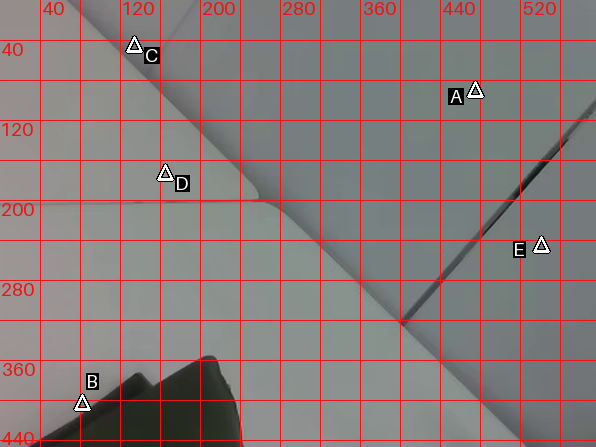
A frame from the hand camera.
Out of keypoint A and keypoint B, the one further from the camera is keypoint A.
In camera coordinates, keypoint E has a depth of 28.6 in.
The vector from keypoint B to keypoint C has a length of 21.9 in.
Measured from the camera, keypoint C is 35.0 in away.
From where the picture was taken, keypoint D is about 28.0 in away.
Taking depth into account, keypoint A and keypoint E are 5.8 in apart.
